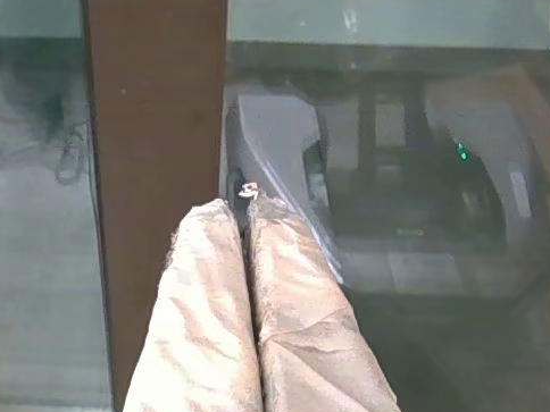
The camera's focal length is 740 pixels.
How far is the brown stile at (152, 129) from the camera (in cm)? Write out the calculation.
Real span ≈ 8.3 cm
Edge pixels: (92, 129), (219, 129)
Apparent span = 219 - 92 = 127 px
Distance = focal length × real span / apparent span = 740 × 8.3 / 127 = 48.4 cm
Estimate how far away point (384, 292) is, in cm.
66.4
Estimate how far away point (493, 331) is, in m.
0.695
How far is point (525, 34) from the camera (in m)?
0.488
